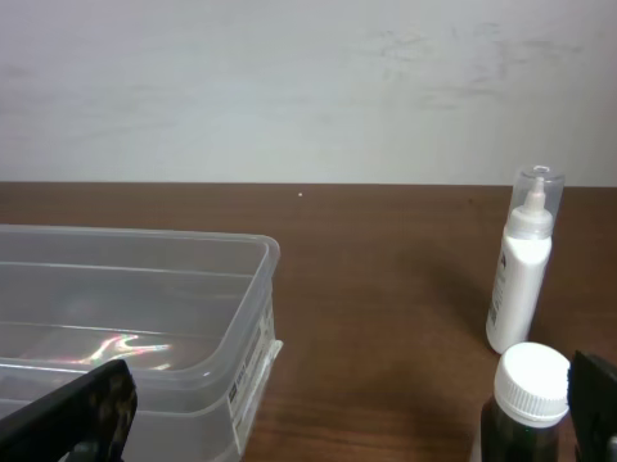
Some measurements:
> Work out how far the point at (x=212, y=376) is from the camera's viewpoint.
approximately 20.5 cm
> Quick one: depth of the point at (x=523, y=217)?
approximately 27.3 cm
> How do the point at (x=509, y=307) and the point at (x=314, y=50) compare, which is closer to the camera?
the point at (x=509, y=307)
> is the point at (x=345, y=273) nearer to camera compared to the point at (x=609, y=163)
Write 1 for yes and 0 for no.
1
> Range to the point at (x=8, y=117)?
approximately 66.7 cm
> How distant is the point at (x=523, y=217) from the point at (x=345, y=273)?
approximately 19.2 cm
